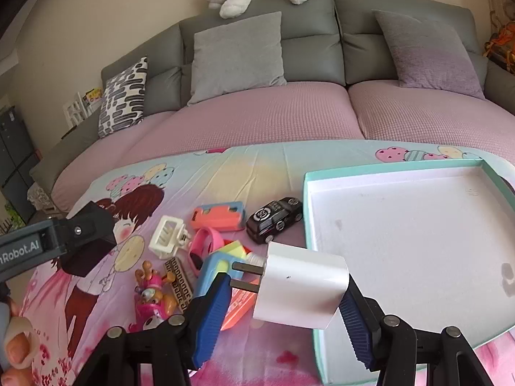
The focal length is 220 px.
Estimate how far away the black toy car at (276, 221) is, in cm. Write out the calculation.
Actual size ≈ 3.4 cm
Opposite edges: (265, 205), (283, 230)
Size in the image = sqrt((283 - 265)^2 + (230 - 205)^2) = 31 px
Distance from the camera = focal length * actual size / size in the image = 220 * 3.4 / 31 = 24.1 cm
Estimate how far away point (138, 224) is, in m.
0.309
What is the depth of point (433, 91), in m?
0.532
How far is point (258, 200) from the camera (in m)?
0.299
